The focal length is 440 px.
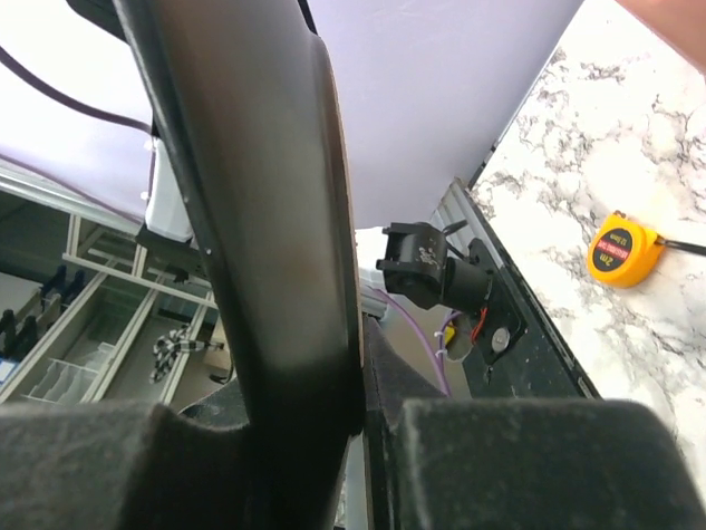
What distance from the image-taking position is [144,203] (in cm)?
79.2

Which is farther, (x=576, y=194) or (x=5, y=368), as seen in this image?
(x=5, y=368)

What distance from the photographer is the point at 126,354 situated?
2.357 metres

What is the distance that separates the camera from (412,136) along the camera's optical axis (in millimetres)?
744

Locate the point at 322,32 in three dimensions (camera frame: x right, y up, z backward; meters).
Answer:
(-0.045, 0.350, -0.658)

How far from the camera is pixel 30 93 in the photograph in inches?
26.80

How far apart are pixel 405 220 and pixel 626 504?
81.1 cm

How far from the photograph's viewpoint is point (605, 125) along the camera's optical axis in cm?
46.1

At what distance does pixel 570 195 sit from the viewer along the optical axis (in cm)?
47.8

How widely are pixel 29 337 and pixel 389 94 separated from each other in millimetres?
2563

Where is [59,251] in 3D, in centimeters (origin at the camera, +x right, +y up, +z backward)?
(-170.4, 7.8, -253.0)

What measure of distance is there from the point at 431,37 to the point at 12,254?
9.115 feet

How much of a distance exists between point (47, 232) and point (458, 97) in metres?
2.638

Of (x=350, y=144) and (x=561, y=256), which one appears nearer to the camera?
(x=561, y=256)

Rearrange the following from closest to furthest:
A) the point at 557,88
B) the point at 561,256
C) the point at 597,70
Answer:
the point at 561,256, the point at 597,70, the point at 557,88

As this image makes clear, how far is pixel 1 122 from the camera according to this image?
2.323ft

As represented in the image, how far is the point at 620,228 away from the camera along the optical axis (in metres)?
0.368

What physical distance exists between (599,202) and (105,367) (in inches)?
96.57

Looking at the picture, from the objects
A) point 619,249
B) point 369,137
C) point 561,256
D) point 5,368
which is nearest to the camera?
point 619,249

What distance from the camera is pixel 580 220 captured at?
44.9cm

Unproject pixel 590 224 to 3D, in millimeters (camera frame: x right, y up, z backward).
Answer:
(238, 40, -433)

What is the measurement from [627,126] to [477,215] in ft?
0.848

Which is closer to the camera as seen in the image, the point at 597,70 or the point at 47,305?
the point at 597,70
